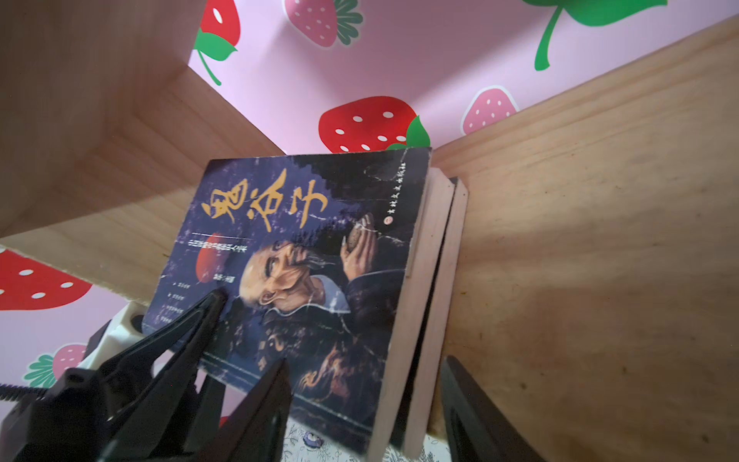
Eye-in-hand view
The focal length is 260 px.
- Who is nearer to the camera, the spot at pixel <573, 174> or the spot at pixel <452, 376>?
[A] the spot at pixel <573, 174>
[B] the spot at pixel <452, 376>
- [B] the spot at pixel <452, 376>
- Range to the spot at pixel <214, 171>?
[A] 0.650 metres
[B] 0.227 metres
[C] 0.384 metres
- [B] 0.227 metres
- Is the spot at pixel <157, 325> farther from the camera than the spot at pixel <346, 274>?
[A] Yes
[B] No
- [A] Yes
- Between the spot at pixel <178, 172> and the spot at pixel <579, 91>, which is at greater depth?
[A] the spot at pixel <178, 172>
[B] the spot at pixel <579, 91>
- [A] the spot at pixel <178, 172>
